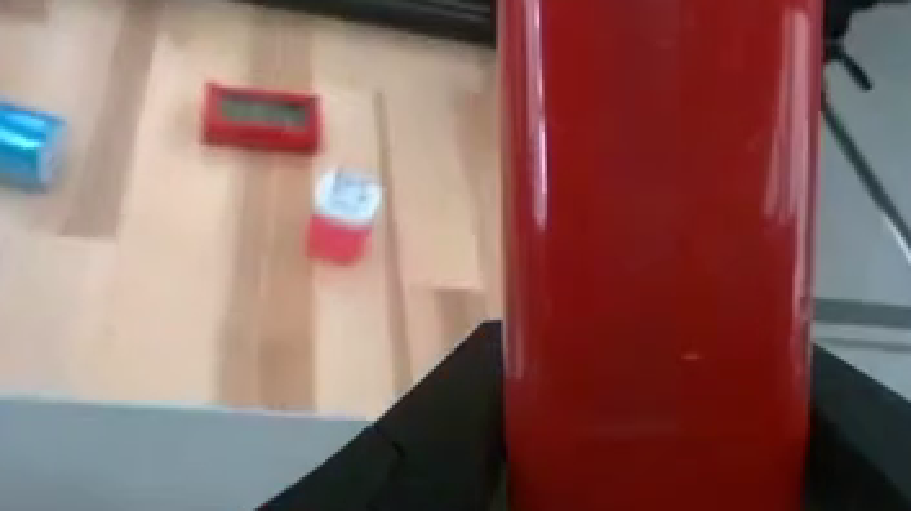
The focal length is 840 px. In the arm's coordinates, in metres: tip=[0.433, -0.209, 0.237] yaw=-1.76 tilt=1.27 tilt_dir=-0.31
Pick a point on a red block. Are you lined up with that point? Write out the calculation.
Red block: at (659, 1)
Where the gripper would land if lowered vertically: (636, 358)
Gap right in the image ≈ -0.018 m (as if seen from straight overhead; perspective puts the point's pixel right of the landing spot)
Gap up in the image ≈ -0.001 m
Image right, in the arm's axes = (cos(yaw), sin(yaw)) = (cos(-1.76), sin(-1.76)) = (-0.188, -0.982)
Image up, in the arm's axes = (-sin(yaw), cos(yaw)) = (0.982, -0.188)
Move = gap right * image right + gap up * image up = -0.018 * (-0.188, -0.982) + (-0.001) * (0.982, -0.188) = (0.002, 0.018) m
Target = tip + move = (0.433, -0.209) + (0.002, 0.018) = (0.435, -0.191) m
Length of the move = sqrt(0.002^2 + 0.018^2) = 0.018 m
Lined up (within 0.02 m)? 0.018 < 0.02, so yes
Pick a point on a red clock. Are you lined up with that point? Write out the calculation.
Red clock: at (256, 117)
Where the gripper would land if lowered vertically: (636, 358)
Gap right in the image ≈ -0.112 m
Gap up in the image ≈ 0.318 m
Image right, in the arm's axes = (cos(yaw), sin(yaw)) = (cos(-1.76), sin(-1.76)) = (-0.188, -0.982)
Image up, in the arm's axes = (-sin(yaw), cos(yaw)) = (0.982, -0.188)
Move = gap right * image right + gap up * image up = -0.112 * (-0.188, -0.982) + 0.318 * (0.982, -0.188) = (0.333, 0.050) m
Target = tip + move = (0.433, -0.209) + (0.333, 0.050) = (0.766, -0.159) m
Length of the move = sqrt(0.333^2 + 0.050^2) = 0.337 m
Lined up (within 0.02 m)? 0.337 >= 0.02, so no
